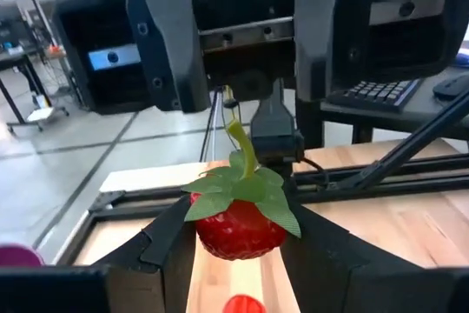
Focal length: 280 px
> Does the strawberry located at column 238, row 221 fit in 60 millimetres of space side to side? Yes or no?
Yes.
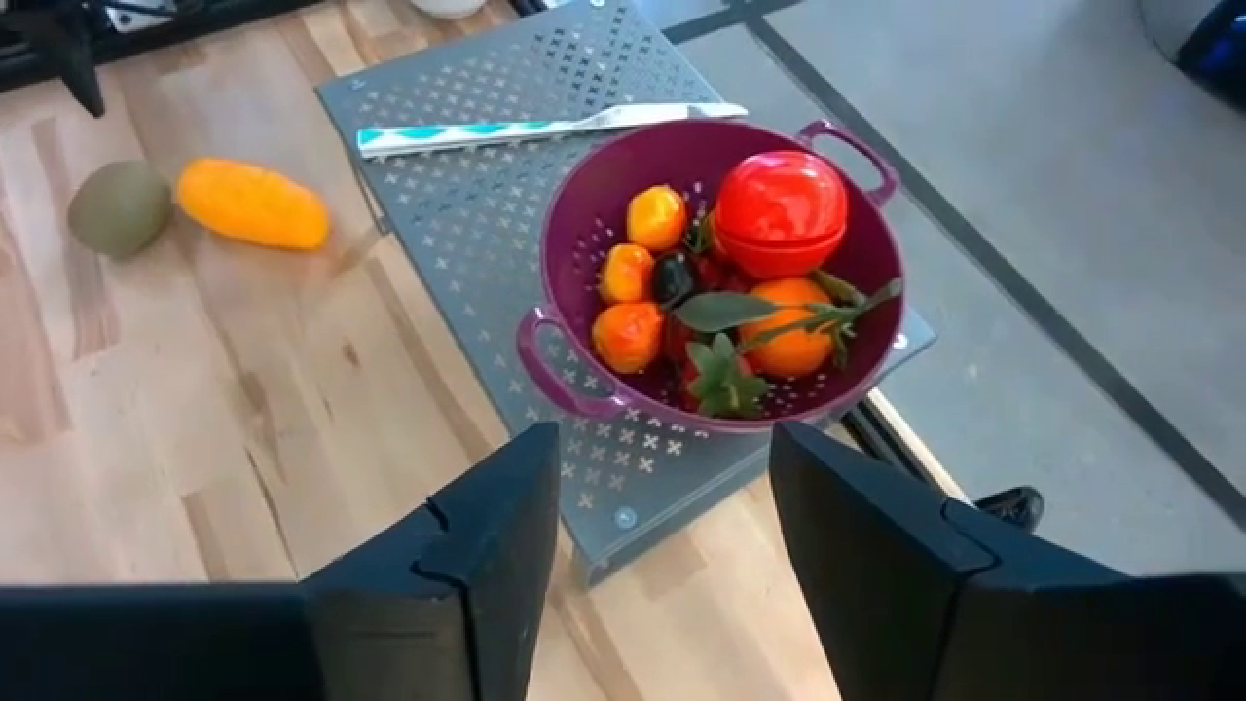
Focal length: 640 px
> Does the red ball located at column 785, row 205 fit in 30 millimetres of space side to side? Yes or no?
No.
